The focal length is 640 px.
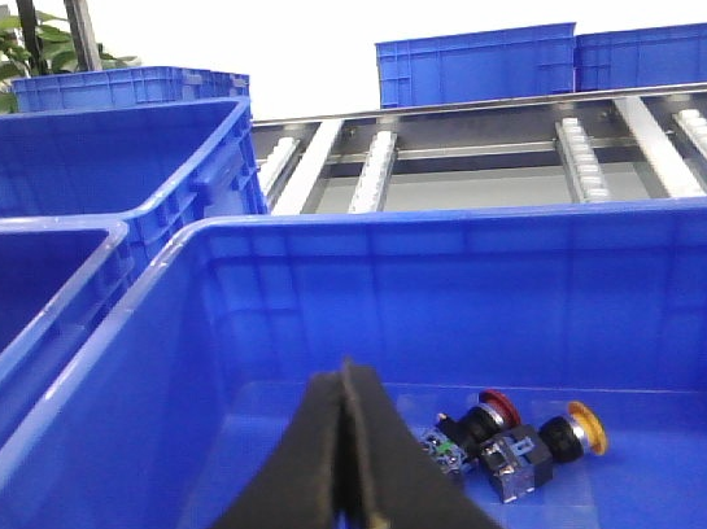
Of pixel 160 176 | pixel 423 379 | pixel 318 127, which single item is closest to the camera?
pixel 423 379

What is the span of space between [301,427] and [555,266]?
396 millimetres

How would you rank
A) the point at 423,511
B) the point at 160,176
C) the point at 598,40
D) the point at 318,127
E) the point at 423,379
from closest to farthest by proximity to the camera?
the point at 423,511, the point at 423,379, the point at 160,176, the point at 318,127, the point at 598,40

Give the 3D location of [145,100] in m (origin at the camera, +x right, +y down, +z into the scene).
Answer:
(-0.519, -0.410, 1.575)

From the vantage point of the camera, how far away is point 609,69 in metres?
1.680

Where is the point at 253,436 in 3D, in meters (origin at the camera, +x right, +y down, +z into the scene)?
(-0.079, 0.136, 0.511)

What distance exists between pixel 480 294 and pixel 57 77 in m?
1.479

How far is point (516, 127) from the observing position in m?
1.086

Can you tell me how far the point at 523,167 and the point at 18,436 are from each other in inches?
36.59

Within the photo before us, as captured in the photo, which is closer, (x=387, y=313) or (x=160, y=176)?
(x=387, y=313)

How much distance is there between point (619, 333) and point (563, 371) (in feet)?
0.171

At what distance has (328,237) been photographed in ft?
1.548

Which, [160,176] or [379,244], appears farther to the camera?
[160,176]

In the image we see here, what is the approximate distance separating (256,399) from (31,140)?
1.769 feet

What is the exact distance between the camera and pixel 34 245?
0.519 meters

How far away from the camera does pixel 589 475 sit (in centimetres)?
44.9

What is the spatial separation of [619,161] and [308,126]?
0.508 metres

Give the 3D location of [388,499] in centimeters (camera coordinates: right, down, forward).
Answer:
(0.4, 2.7, 7.4)

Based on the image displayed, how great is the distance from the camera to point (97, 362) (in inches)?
14.03

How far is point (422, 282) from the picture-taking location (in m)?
0.481

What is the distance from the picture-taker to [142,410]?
401mm

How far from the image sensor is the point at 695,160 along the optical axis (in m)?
0.928

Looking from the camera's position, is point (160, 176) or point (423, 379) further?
point (160, 176)
